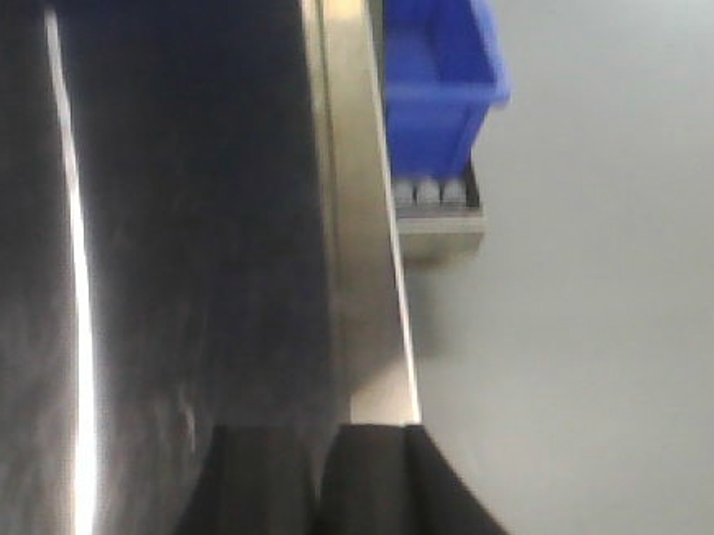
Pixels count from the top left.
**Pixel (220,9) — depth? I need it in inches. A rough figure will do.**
16 inches

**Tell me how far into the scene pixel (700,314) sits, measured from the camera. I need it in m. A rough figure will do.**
1.23 meters

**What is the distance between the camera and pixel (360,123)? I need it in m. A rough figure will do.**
0.36 meters

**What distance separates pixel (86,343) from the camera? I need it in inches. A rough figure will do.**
12 inches

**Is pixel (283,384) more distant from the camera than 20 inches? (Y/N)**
N

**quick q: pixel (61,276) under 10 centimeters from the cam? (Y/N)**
N

